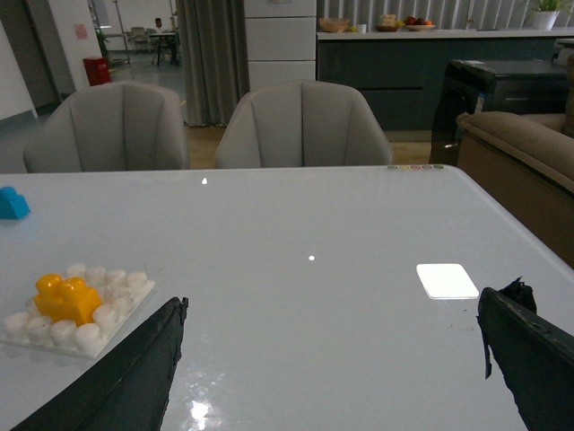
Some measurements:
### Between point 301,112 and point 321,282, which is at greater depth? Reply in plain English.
Comparing point 301,112 with point 321,282, the object at greater depth is point 301,112.

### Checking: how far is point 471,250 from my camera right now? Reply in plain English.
Point 471,250 has a depth from the camera of 577 millimetres.

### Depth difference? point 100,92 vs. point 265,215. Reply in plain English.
Point 100,92 sits deeper in the scene than point 265,215, by 333 millimetres.

